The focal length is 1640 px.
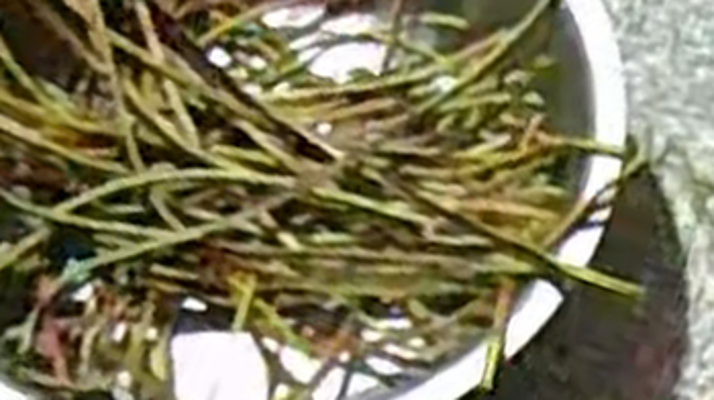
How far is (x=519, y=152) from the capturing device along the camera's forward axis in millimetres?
805

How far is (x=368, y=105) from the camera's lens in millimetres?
840

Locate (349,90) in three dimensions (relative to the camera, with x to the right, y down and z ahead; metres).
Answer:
(-0.004, -0.057, 0.851)

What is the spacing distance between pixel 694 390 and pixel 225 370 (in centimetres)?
22.4

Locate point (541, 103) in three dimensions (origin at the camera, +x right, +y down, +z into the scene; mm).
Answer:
(92, -48, 809)

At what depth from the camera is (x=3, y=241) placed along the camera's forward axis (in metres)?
0.797

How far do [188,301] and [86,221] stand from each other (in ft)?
0.209

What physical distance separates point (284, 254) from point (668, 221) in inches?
7.81

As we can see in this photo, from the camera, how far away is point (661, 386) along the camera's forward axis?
812mm

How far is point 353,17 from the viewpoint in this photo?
882mm

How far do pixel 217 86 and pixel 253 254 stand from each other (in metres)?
0.091

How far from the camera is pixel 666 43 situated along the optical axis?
88.7cm

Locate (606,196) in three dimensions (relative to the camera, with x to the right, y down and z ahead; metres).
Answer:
(0.109, -0.001, 0.712)

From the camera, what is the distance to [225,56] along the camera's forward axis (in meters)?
0.886

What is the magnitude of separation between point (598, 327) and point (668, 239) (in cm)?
6.5

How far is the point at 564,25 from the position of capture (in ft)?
2.543

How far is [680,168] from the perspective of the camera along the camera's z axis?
846mm

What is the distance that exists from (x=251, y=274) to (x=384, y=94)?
119 mm
